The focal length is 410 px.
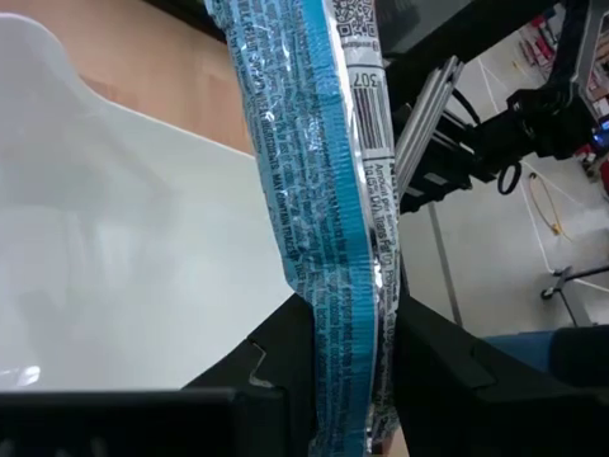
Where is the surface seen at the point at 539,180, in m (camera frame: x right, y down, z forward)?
(2.205, -0.445, 3.788)

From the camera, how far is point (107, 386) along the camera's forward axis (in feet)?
0.60

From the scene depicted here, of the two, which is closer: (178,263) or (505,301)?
(178,263)

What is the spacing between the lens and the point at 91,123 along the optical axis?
0.554ft

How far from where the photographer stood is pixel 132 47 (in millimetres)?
260

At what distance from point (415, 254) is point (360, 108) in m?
1.93

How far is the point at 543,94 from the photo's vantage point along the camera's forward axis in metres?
0.51

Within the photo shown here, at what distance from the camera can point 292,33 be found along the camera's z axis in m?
0.08

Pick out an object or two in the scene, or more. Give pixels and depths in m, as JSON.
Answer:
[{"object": "wrapper", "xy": [302, 141], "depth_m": 0.082}, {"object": "blue bar", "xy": [349, 362], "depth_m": 0.084}, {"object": "white tub", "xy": [69, 255], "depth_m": 0.185}]

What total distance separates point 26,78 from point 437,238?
214.3cm

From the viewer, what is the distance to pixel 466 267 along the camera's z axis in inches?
88.07

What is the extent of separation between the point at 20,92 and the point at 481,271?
2.50 meters

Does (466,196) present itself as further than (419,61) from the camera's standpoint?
Yes

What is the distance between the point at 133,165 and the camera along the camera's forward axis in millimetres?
192

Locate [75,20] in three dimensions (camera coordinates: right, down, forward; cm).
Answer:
(-13.2, -12.0, 23.9)

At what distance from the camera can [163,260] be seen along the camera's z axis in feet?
0.70

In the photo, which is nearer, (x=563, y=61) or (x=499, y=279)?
(x=563, y=61)

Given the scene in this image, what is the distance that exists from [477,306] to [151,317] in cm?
223.8
